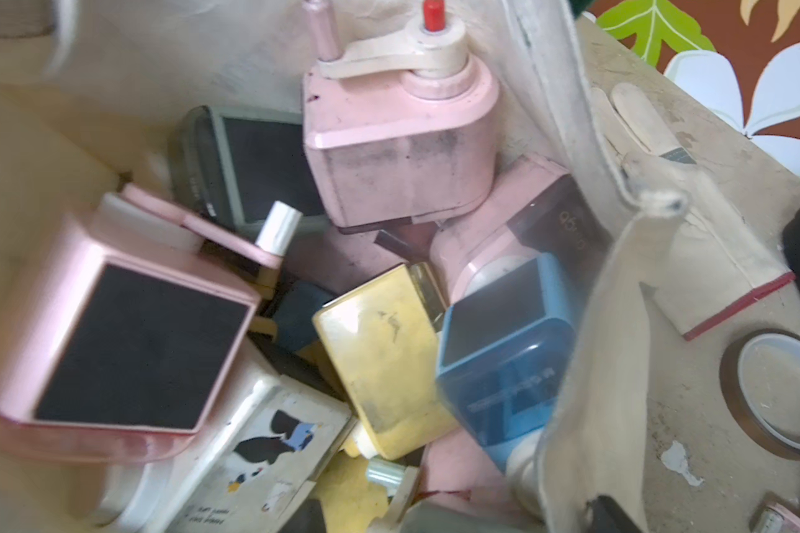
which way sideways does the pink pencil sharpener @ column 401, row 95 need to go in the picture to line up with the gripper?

right

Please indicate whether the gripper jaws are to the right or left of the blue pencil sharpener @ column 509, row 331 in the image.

left

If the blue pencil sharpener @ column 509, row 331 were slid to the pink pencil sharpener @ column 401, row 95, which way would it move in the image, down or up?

up

